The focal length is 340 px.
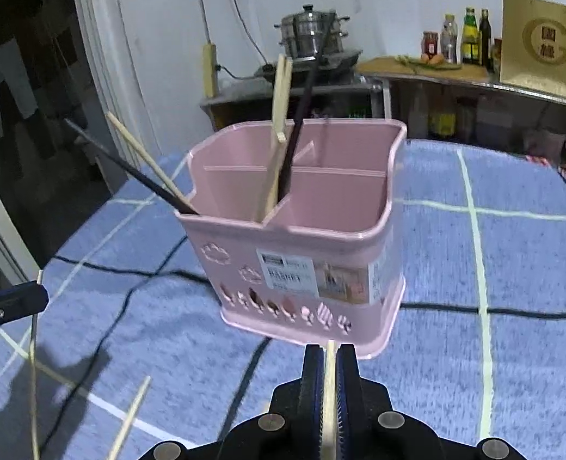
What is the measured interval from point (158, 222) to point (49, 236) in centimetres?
253.6

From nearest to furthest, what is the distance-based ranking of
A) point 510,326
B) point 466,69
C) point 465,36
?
point 510,326 < point 466,69 < point 465,36

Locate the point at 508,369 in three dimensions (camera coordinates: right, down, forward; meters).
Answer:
(0.155, 0.094, 0.179)

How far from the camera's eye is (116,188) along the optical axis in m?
1.95

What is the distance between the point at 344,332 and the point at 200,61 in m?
1.35

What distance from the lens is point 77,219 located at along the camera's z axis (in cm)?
238.0

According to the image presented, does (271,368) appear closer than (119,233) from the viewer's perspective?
Yes

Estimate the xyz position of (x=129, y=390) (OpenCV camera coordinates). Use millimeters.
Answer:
(-134, 128, 238)

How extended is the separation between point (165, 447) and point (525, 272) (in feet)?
1.02

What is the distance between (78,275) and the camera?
399 millimetres

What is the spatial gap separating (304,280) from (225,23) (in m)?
1.50

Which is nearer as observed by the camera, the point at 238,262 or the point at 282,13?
the point at 238,262

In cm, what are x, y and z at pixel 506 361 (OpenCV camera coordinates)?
(15.7, 9.0, 18.4)

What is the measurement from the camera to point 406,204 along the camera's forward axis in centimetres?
36.9

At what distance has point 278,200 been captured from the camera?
0.23m

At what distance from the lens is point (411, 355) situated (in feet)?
0.70

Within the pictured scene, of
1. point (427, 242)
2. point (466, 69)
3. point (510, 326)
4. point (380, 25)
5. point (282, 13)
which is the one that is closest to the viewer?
point (510, 326)

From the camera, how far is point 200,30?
3.928 feet

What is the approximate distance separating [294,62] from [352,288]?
1155mm

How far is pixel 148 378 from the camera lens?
0.25 m

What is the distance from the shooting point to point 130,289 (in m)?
0.34

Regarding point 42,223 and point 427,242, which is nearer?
point 427,242

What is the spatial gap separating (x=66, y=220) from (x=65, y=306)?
103.46 inches
